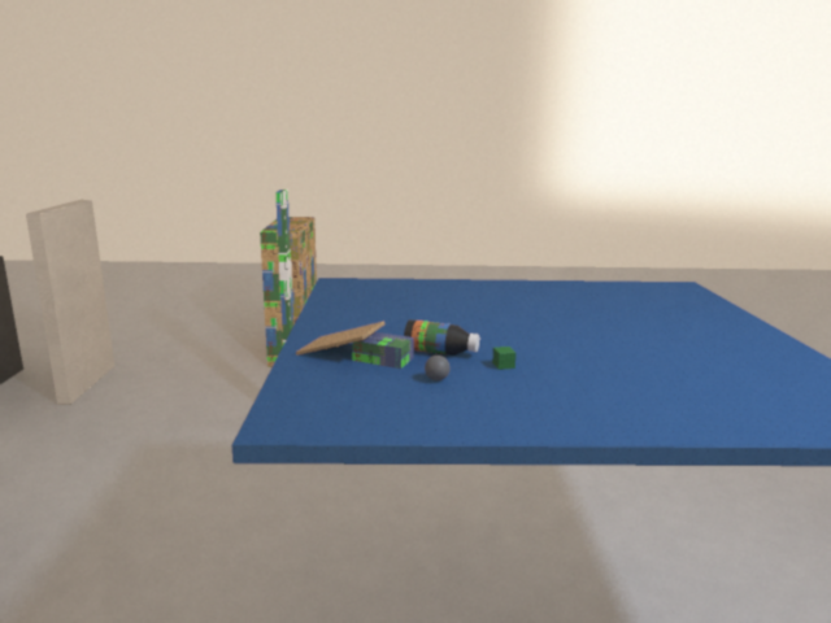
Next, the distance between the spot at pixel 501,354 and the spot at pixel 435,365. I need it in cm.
13 cm
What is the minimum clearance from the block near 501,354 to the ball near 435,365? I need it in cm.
9 cm
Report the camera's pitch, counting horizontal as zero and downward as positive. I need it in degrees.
17 degrees
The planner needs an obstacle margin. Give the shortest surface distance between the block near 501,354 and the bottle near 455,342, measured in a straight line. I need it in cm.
3 cm
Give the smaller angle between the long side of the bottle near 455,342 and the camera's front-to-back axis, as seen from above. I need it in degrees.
72 degrees
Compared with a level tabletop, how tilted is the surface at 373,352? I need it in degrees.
90 degrees
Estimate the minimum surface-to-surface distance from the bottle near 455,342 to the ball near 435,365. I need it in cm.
7 cm
